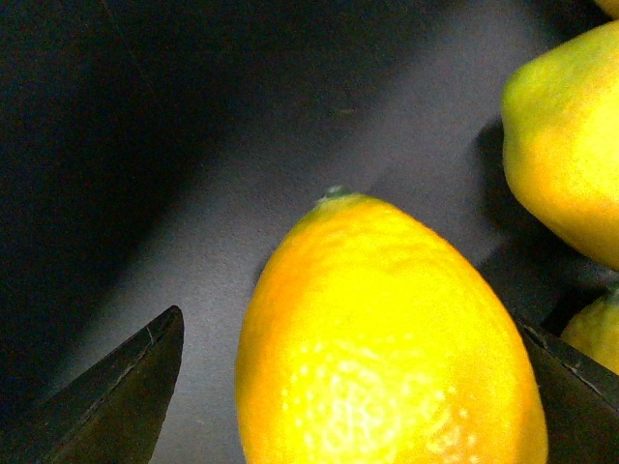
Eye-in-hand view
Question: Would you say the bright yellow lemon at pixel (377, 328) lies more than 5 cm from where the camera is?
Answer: yes

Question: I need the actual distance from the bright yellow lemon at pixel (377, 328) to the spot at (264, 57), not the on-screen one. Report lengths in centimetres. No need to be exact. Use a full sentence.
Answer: Measured in 3D, the distance from the bright yellow lemon at pixel (377, 328) to the spot at (264, 57) is 10 cm.

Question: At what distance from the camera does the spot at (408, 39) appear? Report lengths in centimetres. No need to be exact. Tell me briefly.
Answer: The spot at (408, 39) sits 12 cm from the camera.

